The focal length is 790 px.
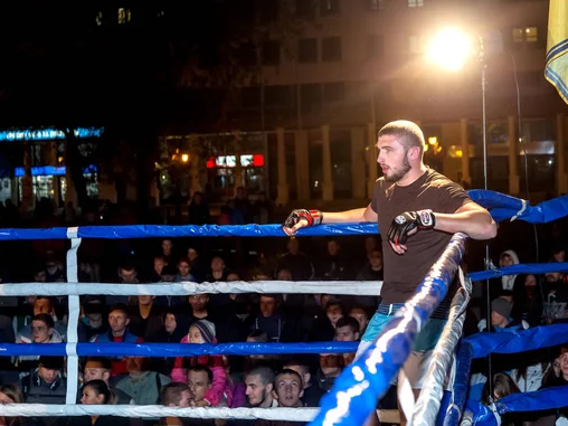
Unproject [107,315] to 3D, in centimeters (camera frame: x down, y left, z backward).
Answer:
(105, 180, -808)

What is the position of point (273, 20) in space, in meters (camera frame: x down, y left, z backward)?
(-6.35, 0.35, -25.99)

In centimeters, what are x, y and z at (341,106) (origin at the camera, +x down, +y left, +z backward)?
(-507, -275, -3747)

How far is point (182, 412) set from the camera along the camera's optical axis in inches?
159

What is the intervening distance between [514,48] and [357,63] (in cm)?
788

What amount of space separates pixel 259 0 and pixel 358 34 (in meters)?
10.9

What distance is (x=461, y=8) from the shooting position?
38421mm

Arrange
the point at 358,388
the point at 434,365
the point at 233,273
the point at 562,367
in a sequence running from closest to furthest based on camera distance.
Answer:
the point at 358,388, the point at 434,365, the point at 562,367, the point at 233,273

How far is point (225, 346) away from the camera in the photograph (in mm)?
4122

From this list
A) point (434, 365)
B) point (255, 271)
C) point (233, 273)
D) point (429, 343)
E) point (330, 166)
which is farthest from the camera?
point (330, 166)

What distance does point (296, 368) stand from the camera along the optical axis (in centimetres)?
595

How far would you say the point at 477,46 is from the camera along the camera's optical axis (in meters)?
6.32

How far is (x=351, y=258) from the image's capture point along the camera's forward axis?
12750mm

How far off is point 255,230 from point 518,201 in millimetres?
1341

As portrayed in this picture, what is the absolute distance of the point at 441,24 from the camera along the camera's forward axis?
38.4m

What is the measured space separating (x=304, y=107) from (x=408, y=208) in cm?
3454

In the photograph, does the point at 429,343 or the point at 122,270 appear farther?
the point at 122,270

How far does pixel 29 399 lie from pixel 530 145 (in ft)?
113

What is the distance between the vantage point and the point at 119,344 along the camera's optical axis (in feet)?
13.6

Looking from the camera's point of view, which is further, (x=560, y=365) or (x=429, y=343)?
(x=560, y=365)

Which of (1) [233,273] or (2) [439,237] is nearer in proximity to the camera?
(2) [439,237]

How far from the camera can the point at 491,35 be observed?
6.65m

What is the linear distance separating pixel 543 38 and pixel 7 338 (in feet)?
117
